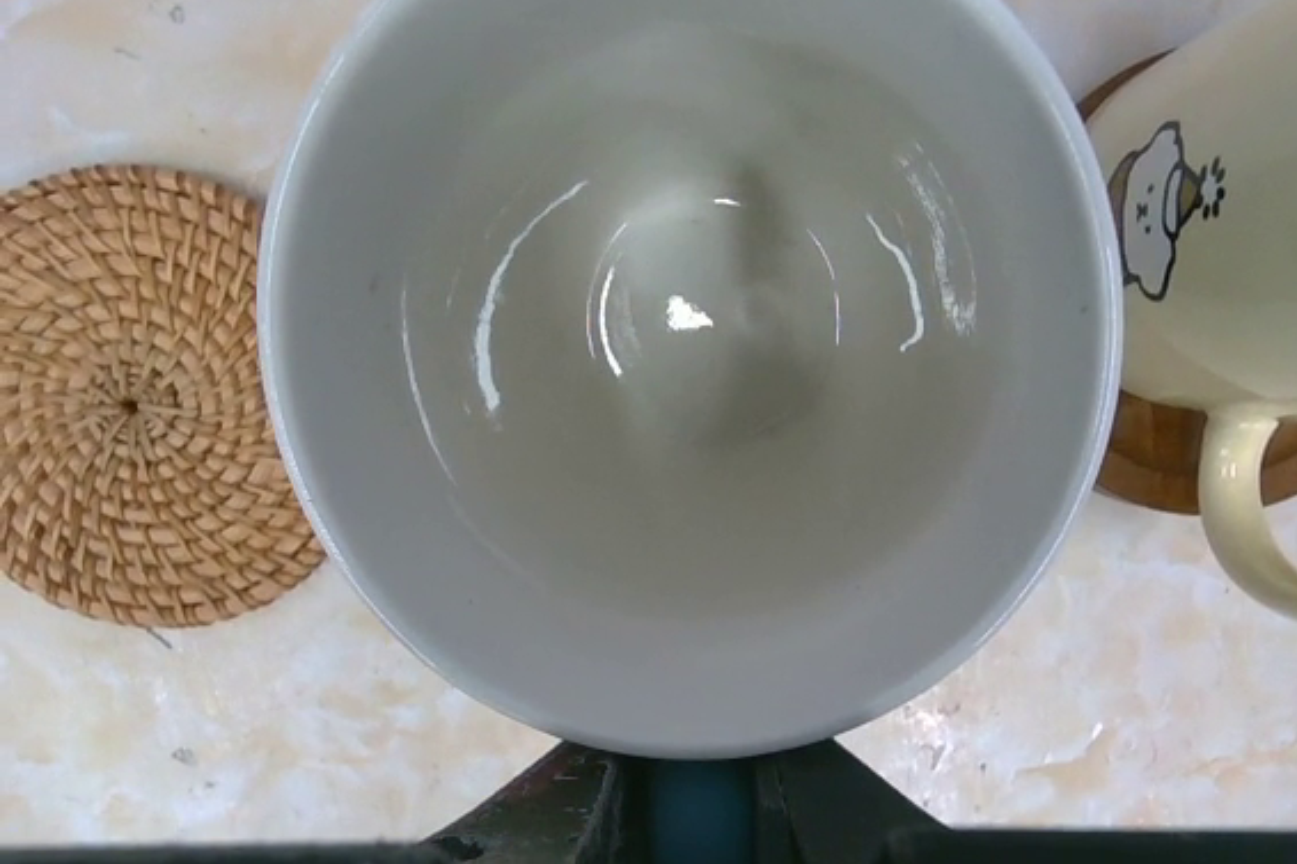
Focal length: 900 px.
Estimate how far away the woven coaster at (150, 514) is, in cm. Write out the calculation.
Real size ~ 10.6 cm
Opposite edges: (161, 170), (161, 626)
Apparent size = 626 - 170 = 456 px
Distance = focal length * real size / apparent size = 900 * 10.6 / 456 = 20.9 cm
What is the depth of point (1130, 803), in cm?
24.3
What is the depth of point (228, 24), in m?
0.199
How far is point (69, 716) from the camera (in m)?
0.223
